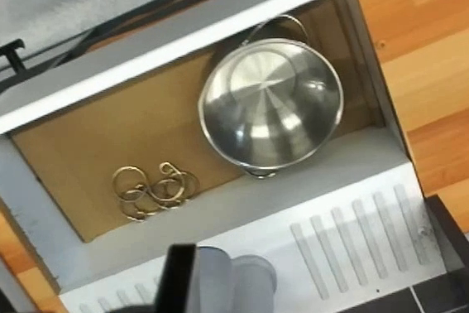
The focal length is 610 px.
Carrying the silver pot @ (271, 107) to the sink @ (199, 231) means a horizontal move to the left in the frame.
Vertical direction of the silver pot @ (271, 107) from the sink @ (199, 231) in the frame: up
